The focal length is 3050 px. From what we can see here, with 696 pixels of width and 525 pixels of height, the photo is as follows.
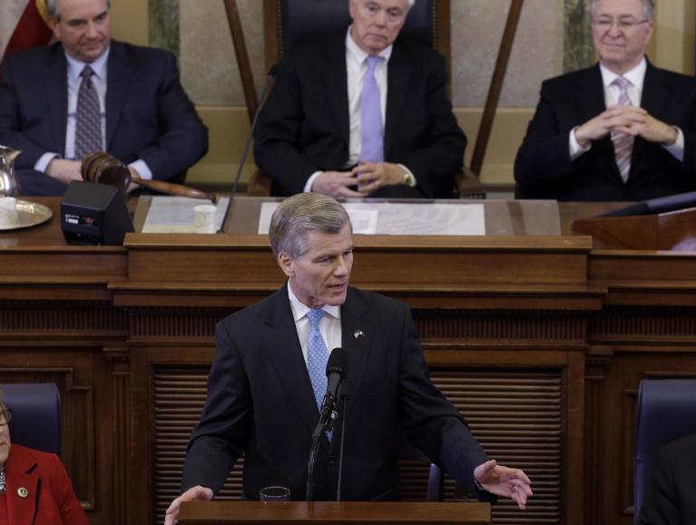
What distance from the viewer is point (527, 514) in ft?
27.2

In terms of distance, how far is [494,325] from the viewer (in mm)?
8185

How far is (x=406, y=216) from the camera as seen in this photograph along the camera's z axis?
898cm

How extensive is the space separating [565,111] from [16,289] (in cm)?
286

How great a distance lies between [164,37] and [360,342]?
18.5 feet

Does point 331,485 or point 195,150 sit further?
point 195,150

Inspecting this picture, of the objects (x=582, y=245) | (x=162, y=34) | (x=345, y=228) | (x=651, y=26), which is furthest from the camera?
(x=162, y=34)

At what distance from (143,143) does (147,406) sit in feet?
10.3

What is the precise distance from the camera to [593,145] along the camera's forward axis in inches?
407

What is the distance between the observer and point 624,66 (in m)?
10.5

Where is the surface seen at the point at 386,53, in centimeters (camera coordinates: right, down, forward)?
(14, -76, 1117)

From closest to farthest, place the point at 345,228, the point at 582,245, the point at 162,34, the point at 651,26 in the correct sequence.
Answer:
the point at 345,228, the point at 582,245, the point at 651,26, the point at 162,34

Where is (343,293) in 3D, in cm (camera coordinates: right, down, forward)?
(-1, 7, 691)

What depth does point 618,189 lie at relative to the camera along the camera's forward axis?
10323 mm

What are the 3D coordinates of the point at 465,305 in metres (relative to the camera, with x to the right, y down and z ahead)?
(0.31, 0.11, 8.13)

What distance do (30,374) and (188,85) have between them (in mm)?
4398

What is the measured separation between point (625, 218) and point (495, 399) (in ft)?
2.56

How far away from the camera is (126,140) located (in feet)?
36.5

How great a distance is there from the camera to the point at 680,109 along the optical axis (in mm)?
10447

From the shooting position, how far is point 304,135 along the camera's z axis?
1114cm

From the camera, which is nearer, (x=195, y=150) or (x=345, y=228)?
(x=345, y=228)

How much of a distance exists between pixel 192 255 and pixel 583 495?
1.26m

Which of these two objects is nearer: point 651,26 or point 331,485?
point 331,485
